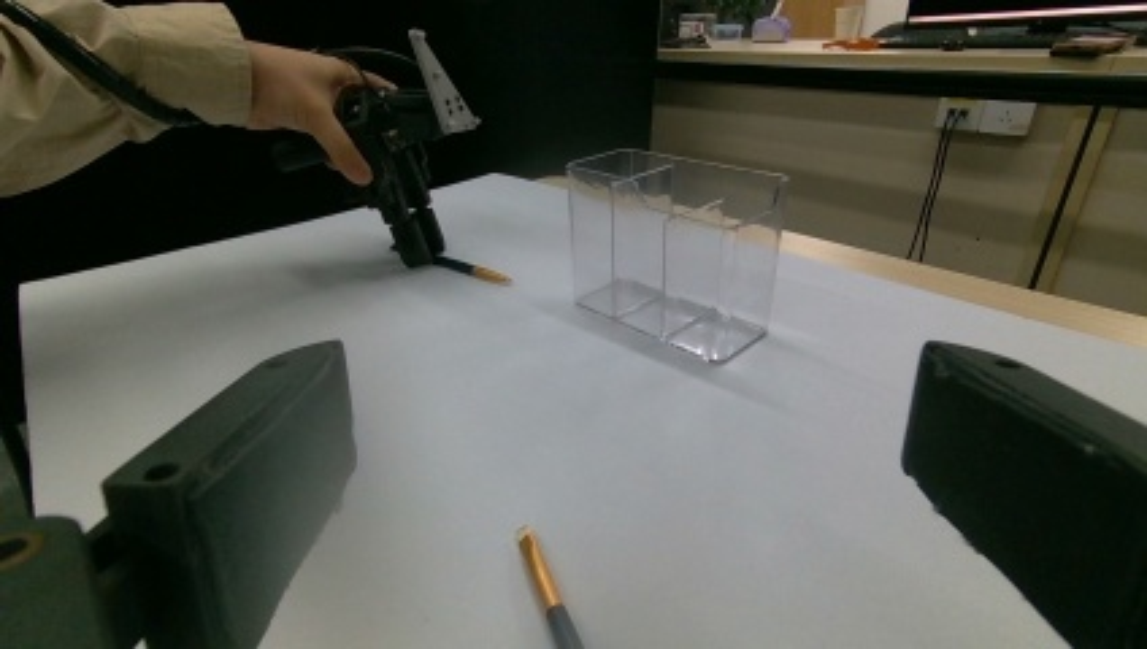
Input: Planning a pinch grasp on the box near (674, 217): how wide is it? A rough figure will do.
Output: 13cm
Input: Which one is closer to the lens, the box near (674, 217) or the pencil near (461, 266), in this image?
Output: The box
